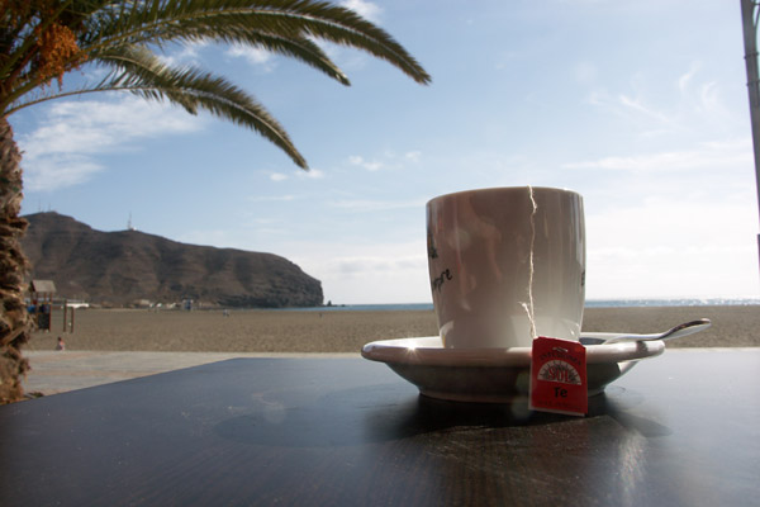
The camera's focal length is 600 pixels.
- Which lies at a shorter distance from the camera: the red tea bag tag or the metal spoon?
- the red tea bag tag
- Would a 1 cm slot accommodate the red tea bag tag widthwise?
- no
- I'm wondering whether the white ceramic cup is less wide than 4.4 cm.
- no
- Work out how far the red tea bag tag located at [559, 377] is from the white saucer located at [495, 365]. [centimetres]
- ~2.9 cm
